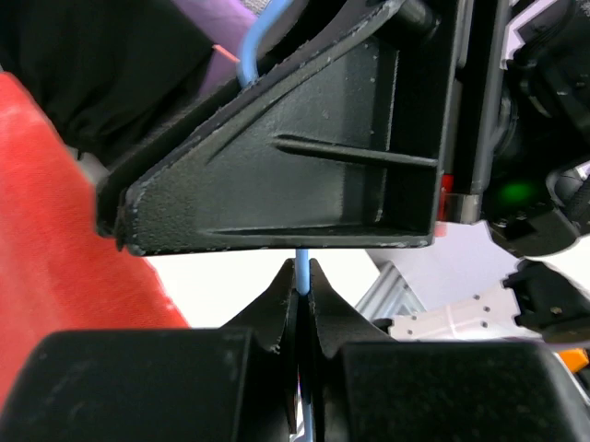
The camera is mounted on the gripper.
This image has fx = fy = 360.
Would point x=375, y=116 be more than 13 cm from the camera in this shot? No.
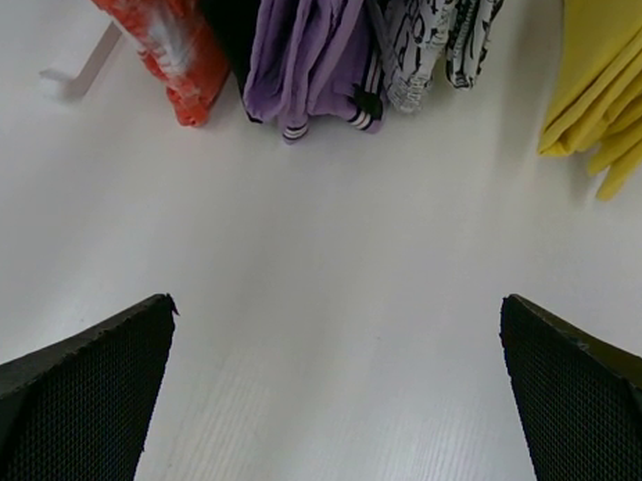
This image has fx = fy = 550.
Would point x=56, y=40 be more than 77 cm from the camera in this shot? No.
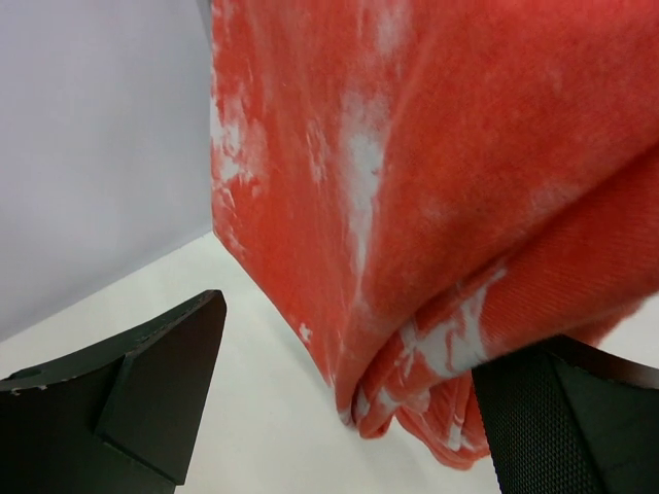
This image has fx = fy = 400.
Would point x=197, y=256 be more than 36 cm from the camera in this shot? Yes.
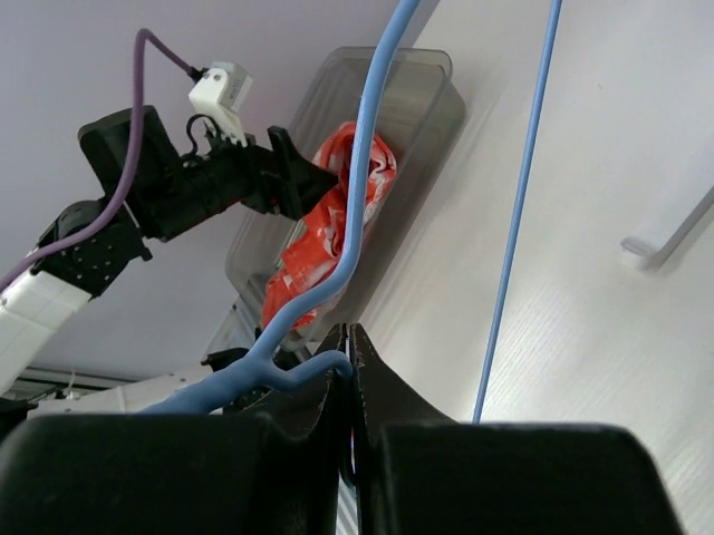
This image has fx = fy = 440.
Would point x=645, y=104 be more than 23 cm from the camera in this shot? Yes.
